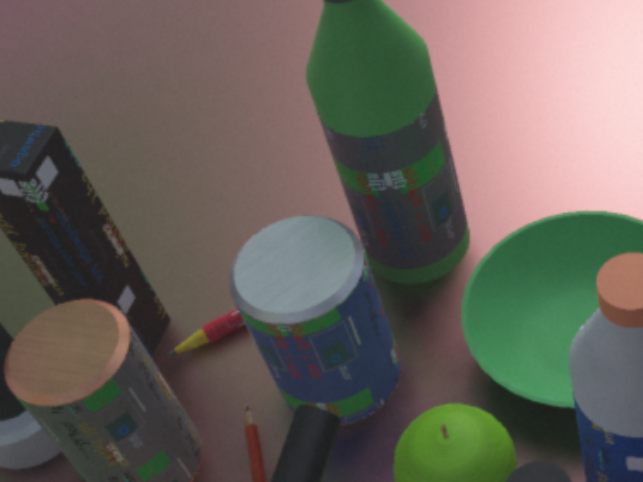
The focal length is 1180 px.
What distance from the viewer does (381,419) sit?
689mm

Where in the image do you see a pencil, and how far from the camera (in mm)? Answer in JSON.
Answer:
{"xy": [256, 460], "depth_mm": 683}

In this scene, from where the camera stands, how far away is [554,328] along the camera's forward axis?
27.33 inches

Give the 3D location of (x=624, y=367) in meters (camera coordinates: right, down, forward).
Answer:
(0.130, 0.054, 0.494)

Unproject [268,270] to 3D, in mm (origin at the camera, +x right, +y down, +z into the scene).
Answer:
(-28, 16, 636)

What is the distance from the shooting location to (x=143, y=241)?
0.831 metres

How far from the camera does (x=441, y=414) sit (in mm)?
612

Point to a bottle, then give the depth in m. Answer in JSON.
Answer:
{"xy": [384, 126], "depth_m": 0.646}

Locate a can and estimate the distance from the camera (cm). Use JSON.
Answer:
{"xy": [318, 316], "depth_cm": 61.3}

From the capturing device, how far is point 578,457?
639 millimetres

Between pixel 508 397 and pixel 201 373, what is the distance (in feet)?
0.637

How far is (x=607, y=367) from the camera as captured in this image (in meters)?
0.500

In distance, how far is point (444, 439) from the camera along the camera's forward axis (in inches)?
23.55

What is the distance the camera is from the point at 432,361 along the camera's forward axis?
0.706 m
